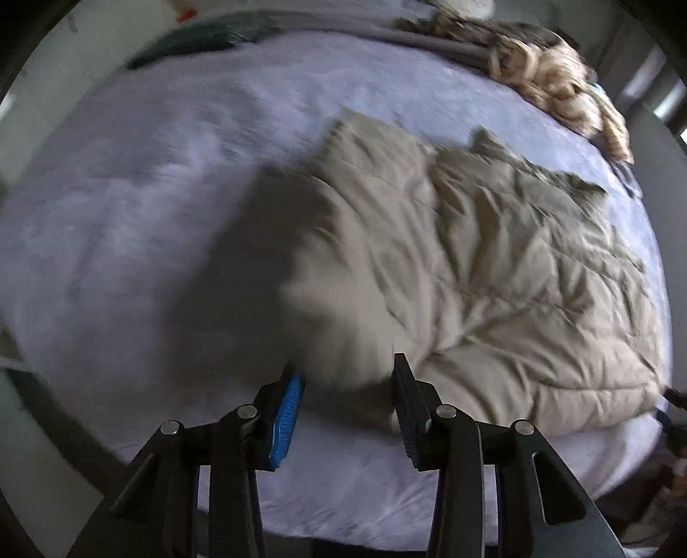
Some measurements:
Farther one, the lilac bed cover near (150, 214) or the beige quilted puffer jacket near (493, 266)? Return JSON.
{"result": "lilac bed cover"}
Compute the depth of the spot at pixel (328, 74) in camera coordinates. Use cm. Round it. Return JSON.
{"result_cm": 38}
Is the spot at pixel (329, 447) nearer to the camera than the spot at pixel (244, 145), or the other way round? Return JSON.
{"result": "spot at pixel (329, 447)"}
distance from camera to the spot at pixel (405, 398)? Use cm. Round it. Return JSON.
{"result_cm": 9}
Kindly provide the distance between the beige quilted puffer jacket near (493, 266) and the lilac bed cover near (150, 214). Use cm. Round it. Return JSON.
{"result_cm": 37}
